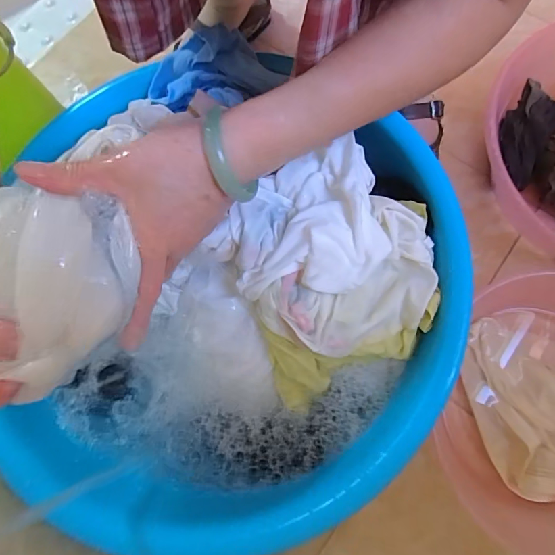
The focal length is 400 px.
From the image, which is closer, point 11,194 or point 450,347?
point 11,194

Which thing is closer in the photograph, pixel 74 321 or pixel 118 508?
pixel 74 321

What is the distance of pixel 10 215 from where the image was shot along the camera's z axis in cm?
27.1

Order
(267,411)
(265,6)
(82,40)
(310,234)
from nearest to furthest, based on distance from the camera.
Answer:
1. (310,234)
2. (267,411)
3. (265,6)
4. (82,40)

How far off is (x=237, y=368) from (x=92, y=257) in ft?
0.69

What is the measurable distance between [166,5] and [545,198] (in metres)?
0.50

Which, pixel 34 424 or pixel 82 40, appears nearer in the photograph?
pixel 34 424

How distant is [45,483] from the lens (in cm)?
39.2

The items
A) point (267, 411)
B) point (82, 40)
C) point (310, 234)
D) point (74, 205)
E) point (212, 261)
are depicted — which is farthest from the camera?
point (82, 40)

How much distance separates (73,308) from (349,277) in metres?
0.20

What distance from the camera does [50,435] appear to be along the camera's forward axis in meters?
0.43

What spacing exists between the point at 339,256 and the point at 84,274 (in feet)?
0.63

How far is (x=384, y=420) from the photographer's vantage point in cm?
38.5

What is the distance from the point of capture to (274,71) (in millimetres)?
420

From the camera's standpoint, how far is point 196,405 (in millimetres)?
438

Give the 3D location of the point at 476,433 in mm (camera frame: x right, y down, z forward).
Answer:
(244, 188, 470)

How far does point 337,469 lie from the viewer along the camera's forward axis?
38.1 cm

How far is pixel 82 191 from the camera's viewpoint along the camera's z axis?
26.4cm

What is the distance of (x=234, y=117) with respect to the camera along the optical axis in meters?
0.26

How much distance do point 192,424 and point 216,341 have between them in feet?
0.29

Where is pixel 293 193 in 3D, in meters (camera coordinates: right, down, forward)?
(0.017, -0.079, 0.364)

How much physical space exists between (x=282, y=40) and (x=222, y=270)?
1.543 ft

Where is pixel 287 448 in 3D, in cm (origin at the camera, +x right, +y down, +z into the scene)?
(1.4, 16.8, 41.4)
